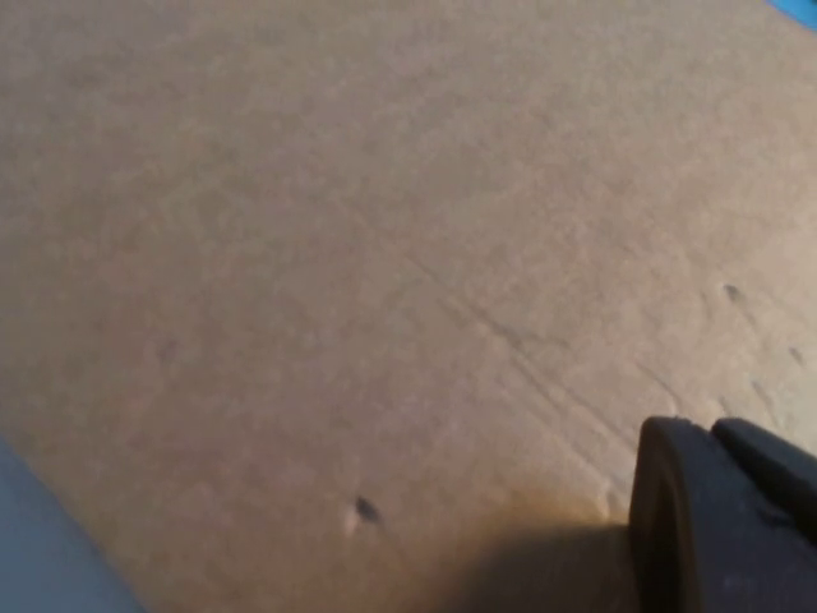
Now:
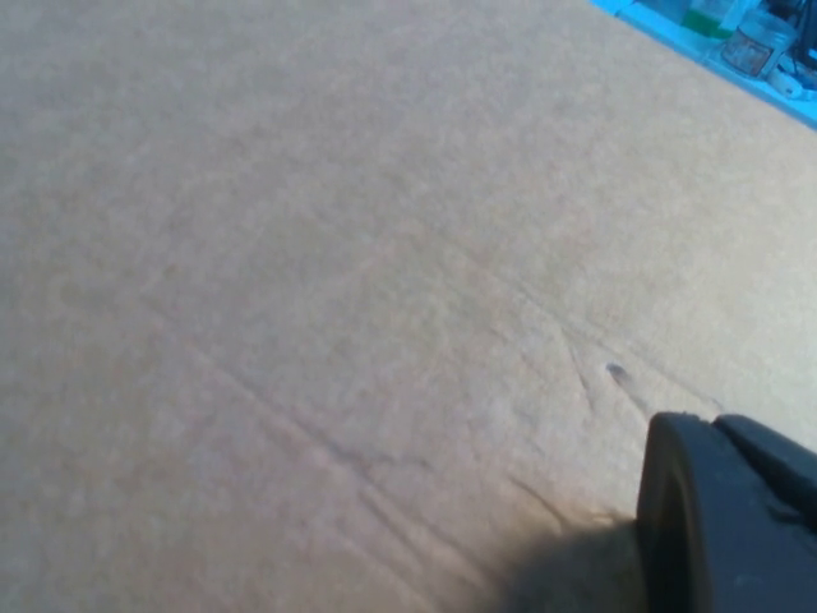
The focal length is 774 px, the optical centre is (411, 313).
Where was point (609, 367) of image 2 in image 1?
[726, 287]
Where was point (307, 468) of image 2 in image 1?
[473, 336]
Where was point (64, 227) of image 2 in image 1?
[285, 141]
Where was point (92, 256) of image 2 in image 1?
[307, 164]
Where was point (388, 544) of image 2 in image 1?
[536, 397]
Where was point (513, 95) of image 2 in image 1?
[650, 51]
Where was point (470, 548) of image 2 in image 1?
[600, 408]
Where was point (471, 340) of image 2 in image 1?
[606, 254]
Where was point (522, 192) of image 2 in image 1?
[655, 136]
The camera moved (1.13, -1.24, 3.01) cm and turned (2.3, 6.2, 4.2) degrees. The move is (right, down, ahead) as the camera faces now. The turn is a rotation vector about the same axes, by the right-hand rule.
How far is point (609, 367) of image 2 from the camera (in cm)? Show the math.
Match in image 1: (726, 287)
Lens distortion: small
Corrected for the turn = (726, 287) rotated by (-2.3, -6.2, -4.2) degrees = (630, 299)
Shift in y = 299 − 367 = -68 px
Pixels from centre = 299 − 313 = -14 px
Depth = (focal length × move down − pixels from centre × move ahead) / shift = (774 × (-1.24) − (-14) × 3.01) / (-68) = (-959.76 − (-42.14)) / (-68) = -917.62 / (-68) = 13.5 cm
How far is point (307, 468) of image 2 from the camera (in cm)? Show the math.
Match in image 1: (473, 336)
Lens distortion: small
Corrected for the turn = (473, 336) rotated by (-2.3, -6.2, -4.2) degrees = (392, 366)
Shift in y = 366 − 468 = -102 px
Pixels from centre = 366 − 313 = 53 px
Depth = (focal length × move down − pixels from centre × move ahead) / shift = (774 × (-1.24) − 53 × 3.01) / (-102) = (-959.76 − 159.53) / (-102) = -1119.29 / (-102) = 11.0 cm
